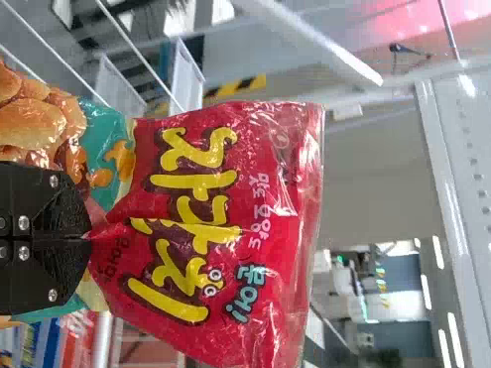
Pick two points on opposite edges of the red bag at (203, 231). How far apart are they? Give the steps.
True size ≈ 13.9 cm
Opposite edges: (188, 354), (220, 105)
Size in pixels = √((220 - 188)² + (354 - 105)²) = 251 px
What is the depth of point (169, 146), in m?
0.217
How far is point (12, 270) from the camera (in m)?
0.131
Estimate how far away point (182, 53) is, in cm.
180.5
